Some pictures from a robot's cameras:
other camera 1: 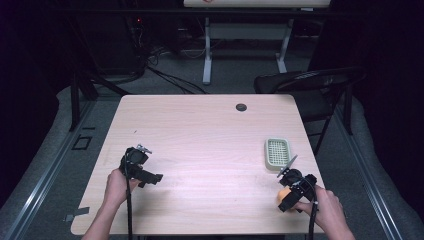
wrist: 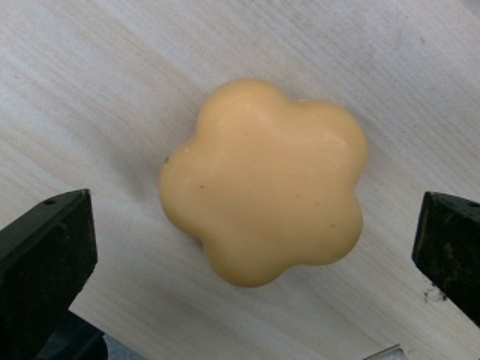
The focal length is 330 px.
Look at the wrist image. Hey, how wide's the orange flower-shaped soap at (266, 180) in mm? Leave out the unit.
58
